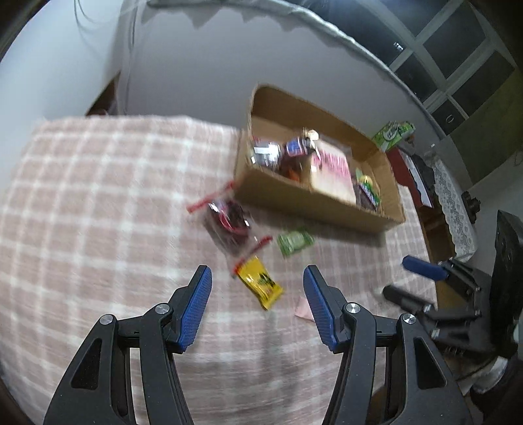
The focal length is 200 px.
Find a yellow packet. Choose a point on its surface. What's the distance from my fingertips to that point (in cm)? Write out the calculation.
Where the fingertips would meet: pixel (257, 269), depth ≈ 13.1 cm
Yellow packet: pixel (251, 272), depth ≈ 19.1 cm
Ahead = object depth − fingertip depth = 19.1 − 13.1 = 6.0 cm
Right of the fingertips ≈ -0.6 cm
Down from the fingertips ≈ 1.8 cm
Distance = √(ahead² + right² + down²) = √(6.0² + (-0.6)² + 1.8²) = 6.3 cm
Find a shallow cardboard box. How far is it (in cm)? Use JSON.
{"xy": [278, 115], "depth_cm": 28.7}
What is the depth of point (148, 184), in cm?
18.8
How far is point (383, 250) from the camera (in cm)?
29.6
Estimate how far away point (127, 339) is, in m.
0.060
